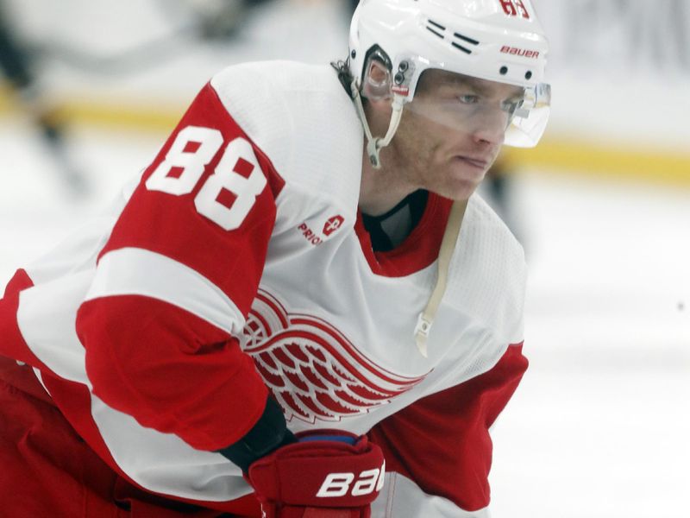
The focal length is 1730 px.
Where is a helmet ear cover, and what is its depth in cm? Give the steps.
Position in the image: (377, 75)
Endpoints: (377, 45), (377, 99)
Size in the image = 99 - 45 = 54 px
True size: about 7.3 cm
Depth = focal length * true size / size in the image = 1730 * 7.3 / 54 = 233.9 cm
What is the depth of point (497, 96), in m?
2.32
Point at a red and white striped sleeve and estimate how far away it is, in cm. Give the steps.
Position in the image: (185, 284)
Endpoints: (162, 429), (214, 90)
Size in the image = sqrt((214 - 162)^2 + (429 - 90)^2) = 343 px
True size: about 41.2 cm
Depth = focal length * true size / size in the image = 1730 * 41.2 / 343 = 207.8 cm
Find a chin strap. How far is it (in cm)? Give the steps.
Position in the image: (441, 277)
Endpoints: (420, 353), (463, 199)
Size in the image = sqrt((463 - 420)^2 + (353 - 199)^2) = 160 px
True size: about 21.7 cm
Depth = focal length * true size / size in the image = 1730 * 21.7 / 160 = 234.6 cm
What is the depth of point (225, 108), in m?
2.18
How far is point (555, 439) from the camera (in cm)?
305.1
